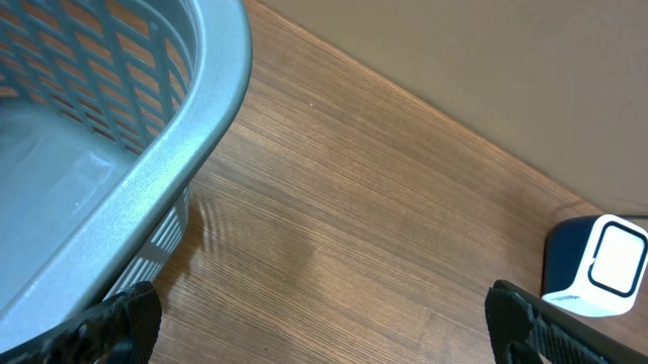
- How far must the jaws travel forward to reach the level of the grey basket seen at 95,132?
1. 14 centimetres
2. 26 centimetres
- 2
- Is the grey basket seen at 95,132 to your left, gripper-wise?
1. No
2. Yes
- 2
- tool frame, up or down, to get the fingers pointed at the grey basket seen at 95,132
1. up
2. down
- 2
